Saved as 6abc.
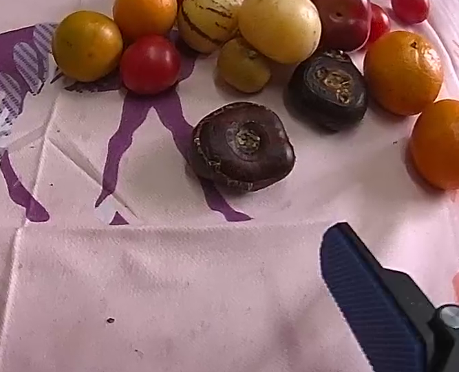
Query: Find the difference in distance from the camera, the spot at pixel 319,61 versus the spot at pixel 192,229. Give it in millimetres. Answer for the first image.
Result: 36
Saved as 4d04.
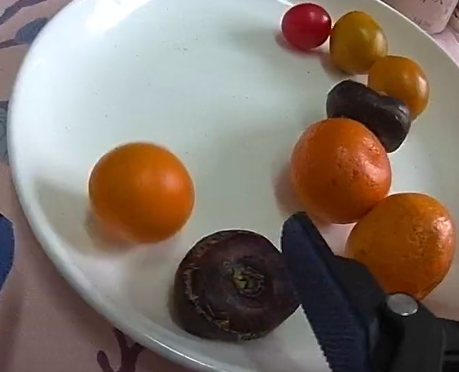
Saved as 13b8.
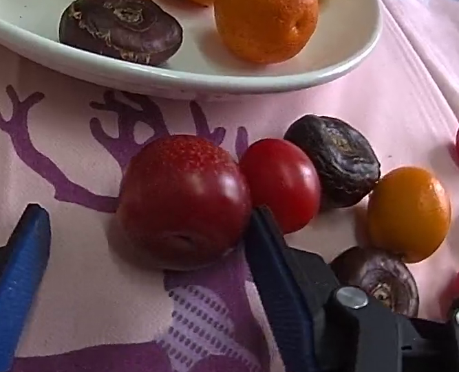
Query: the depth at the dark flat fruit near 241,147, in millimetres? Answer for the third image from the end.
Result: 178
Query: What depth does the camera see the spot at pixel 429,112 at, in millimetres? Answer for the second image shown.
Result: 240
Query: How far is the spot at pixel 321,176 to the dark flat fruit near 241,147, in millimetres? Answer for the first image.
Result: 46
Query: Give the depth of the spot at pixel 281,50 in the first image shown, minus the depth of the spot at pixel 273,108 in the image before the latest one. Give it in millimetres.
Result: -31
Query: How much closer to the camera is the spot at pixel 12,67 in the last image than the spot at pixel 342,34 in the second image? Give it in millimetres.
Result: 84
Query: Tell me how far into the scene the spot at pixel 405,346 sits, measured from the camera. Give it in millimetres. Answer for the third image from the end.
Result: 78
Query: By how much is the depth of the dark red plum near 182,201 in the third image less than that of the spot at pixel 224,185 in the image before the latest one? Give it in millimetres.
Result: 85
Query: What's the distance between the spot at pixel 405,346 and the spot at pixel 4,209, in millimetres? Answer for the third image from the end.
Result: 162
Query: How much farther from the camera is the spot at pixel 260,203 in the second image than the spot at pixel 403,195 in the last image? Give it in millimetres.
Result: 42
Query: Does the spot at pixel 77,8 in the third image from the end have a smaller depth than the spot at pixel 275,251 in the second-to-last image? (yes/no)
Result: no
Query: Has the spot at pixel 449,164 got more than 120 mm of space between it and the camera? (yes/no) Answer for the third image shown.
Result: yes
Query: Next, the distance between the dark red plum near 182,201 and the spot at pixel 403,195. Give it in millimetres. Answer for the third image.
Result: 88
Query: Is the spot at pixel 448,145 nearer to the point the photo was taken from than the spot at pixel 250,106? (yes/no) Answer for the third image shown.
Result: no
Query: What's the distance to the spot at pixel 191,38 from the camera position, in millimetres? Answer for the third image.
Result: 182
